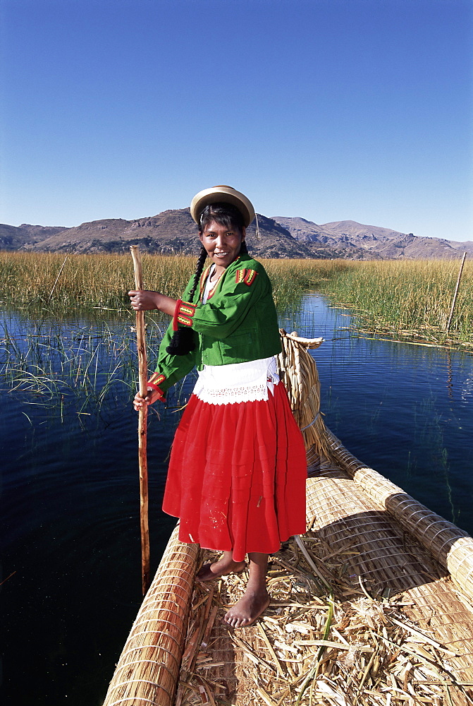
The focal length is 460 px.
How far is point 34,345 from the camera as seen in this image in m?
6.41

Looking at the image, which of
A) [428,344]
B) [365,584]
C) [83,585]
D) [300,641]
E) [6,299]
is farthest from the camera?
[6,299]

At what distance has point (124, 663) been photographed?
1.43 meters

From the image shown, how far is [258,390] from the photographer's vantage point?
5.71 ft

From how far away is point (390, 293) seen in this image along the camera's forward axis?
11.3 m

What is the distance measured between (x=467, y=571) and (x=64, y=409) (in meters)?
4.06

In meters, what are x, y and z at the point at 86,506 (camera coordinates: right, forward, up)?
(-1.07, 3.28, -1.09)

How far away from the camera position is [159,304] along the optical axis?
171 cm

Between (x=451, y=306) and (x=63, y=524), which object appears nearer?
(x=63, y=524)

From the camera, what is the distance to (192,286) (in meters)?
1.97

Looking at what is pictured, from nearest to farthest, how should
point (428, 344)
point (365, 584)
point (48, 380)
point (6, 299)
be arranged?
point (365, 584) < point (48, 380) < point (428, 344) < point (6, 299)

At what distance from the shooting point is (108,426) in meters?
4.56

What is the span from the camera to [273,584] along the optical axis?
80.0 inches

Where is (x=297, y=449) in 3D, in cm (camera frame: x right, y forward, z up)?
(24, 181, -38)

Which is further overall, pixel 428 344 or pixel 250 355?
pixel 428 344

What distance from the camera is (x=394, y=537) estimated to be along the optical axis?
91.4 inches

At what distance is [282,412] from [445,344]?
24.8 ft

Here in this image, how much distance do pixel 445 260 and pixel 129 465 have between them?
17.8 meters

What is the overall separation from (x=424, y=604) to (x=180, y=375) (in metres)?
1.39

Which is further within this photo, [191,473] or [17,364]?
[17,364]

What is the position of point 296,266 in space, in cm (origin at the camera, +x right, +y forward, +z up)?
(298, 2289, 430)

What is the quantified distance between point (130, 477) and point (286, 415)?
2.27 m

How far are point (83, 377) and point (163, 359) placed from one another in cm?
399
